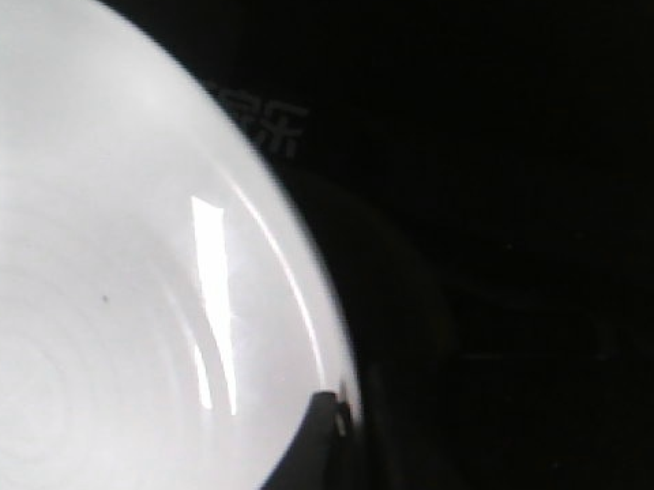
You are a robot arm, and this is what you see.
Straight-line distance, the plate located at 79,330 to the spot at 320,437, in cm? 7.9 cm
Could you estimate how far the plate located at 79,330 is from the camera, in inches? 5.7 in
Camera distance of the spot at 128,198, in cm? 13.9 cm
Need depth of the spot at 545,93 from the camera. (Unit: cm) 18.0 cm
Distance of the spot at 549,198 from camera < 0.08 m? no
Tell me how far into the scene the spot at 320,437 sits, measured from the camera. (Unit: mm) 86 mm
